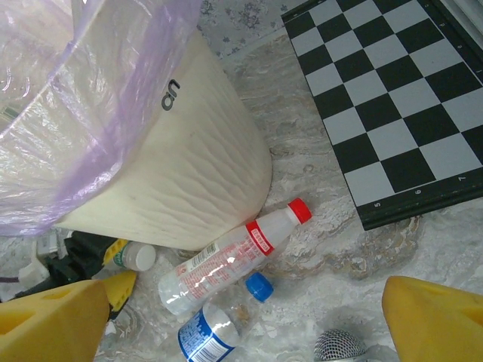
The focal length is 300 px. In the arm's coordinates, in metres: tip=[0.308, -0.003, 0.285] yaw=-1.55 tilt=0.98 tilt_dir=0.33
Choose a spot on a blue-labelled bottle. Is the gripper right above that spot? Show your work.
Blue-labelled bottle: pixel (200, 335)
Spot straight below the gripper: (354, 316)
Offset right in the picture ≈ -0.152 m
Offset up in the picture ≈ -0.014 m
Picture right, in the arm's axes = (cos(yaw), sin(yaw)) = (cos(-1.55), sin(-1.55)) = (0.021, -1.000)
Picture up, in the arm's axes = (-sin(yaw), cos(yaw)) = (1.000, 0.021)
Move = offset right × picture right + offset up × picture up = -0.152 × (0.021, -1.000) + (-0.014) × (1.000, 0.021) = (-0.017, 0.152) m
Goal = tip + move = (0.308, -0.003) + (-0.017, 0.152) = (0.291, 0.149) m
Distance to move = √((-0.017)² + 0.152²) = 0.153 m
Lined up (within 0.02 m)? 0.153 ≥ 0.02, so no
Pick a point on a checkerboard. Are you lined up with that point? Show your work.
Checkerboard: pixel (392, 99)
Spot straight below the gripper: (354, 316)
Offset right in the picture ≈ 0.090 m
Offset up in the picture ≈ 0.224 m
Picture right, in the arm's axes = (cos(yaw), sin(yaw)) = (cos(-1.55), sin(-1.55)) = (0.021, -1.000)
Picture up, in the arm's axes = (-sin(yaw), cos(yaw)) = (1.000, 0.021)
Move = offset right × picture right + offset up × picture up = 0.090 × (0.021, -1.000) + 0.224 × (1.000, 0.021) = (0.226, -0.085) m
Goal = tip + move = (0.308, -0.003) + (0.226, -0.085) = (0.534, -0.088) m
Distance to move = √(0.226² + (-0.085)²) = 0.241 m
Lined up (within 0.02 m)? 0.241 ≥ 0.02, so no
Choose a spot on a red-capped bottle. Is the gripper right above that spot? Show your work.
Red-capped bottle: pixel (227, 257)
Spot straight below the gripper: (354, 316)
Offset right in the picture ≈ -0.124 m
Offset up in the picture ≈ 0.068 m
Picture right, in the arm's axes = (cos(yaw), sin(yaw)) = (cos(-1.55), sin(-1.55)) = (0.021, -1.000)
Picture up, in the arm's axes = (-sin(yaw), cos(yaw)) = (1.000, 0.021)
Move = offset right × picture right + offset up × picture up = -0.124 × (0.021, -1.000) + 0.068 × (1.000, 0.021) = (0.065, 0.125) m
Goal = tip + move = (0.308, -0.003) + (0.065, 0.125) = (0.373, 0.122) m
Distance to move = √(0.065² + 0.125²) = 0.141 m
Lined up (within 0.02 m)? 0.141 ≥ 0.02, so no
